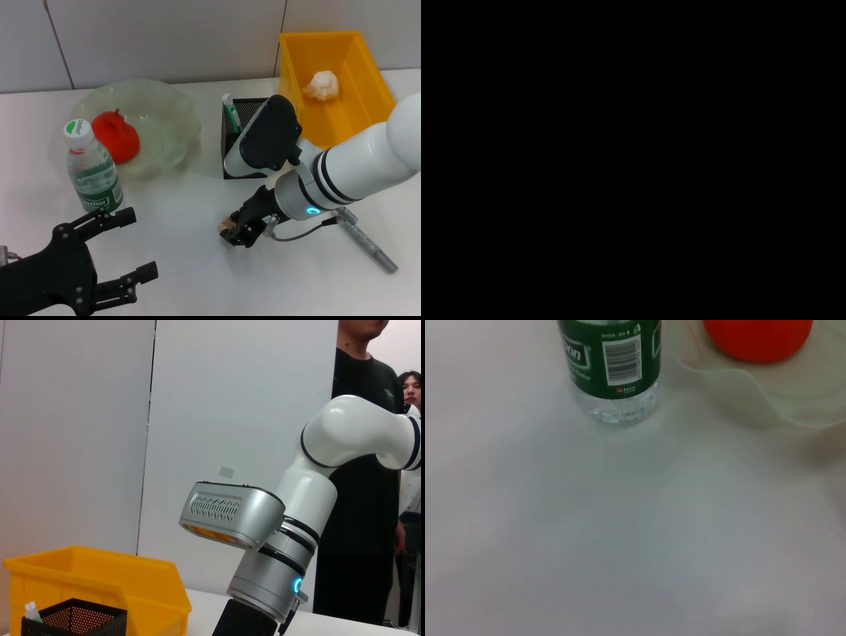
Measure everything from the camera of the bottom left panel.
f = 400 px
Depth-wise, how much farther is pixel [399, 366] than the trash can at [92, 583]? Tell me briefly.
1684 mm more distance.

Depth-wise, how much farther is pixel [165, 363] than the pen holder at [73, 620]? Tell me briefly.
475 mm more distance.

Depth-wise, how much farther is pixel [195, 548] than pixel [10, 361]? Tell me briefly.
322 mm more distance.

Depth-wise, how much farther is pixel [415, 350] than pixel [146, 343]? Tell me briefly.
1246 mm more distance.

If you measured straight from the trash can at [92, 583] to pixel [10, 361] with a ruler, what would you get? Tell me briefly.
Straight line: 331 mm.

Measure the straight-line distance from the pen holder at [73, 620] to pixel [346, 506]. Tell me briefly.
Approximately 809 mm.

